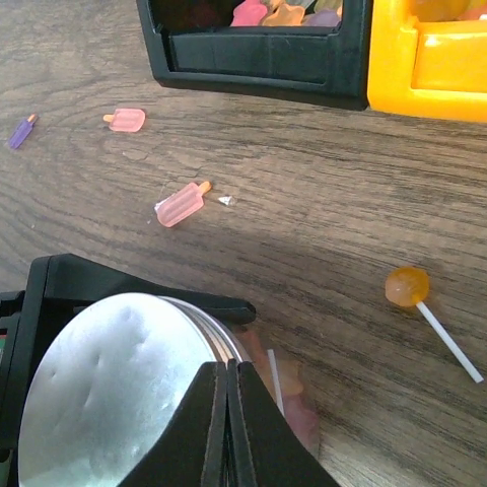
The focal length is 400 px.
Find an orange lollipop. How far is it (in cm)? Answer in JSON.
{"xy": [407, 283], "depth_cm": 13.7}
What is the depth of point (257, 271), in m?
0.184
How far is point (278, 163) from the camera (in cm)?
19.5
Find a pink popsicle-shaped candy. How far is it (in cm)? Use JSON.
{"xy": [184, 202], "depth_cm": 21.4}
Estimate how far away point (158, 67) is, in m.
0.207
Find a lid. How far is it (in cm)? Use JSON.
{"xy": [112, 380], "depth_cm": 12.0}
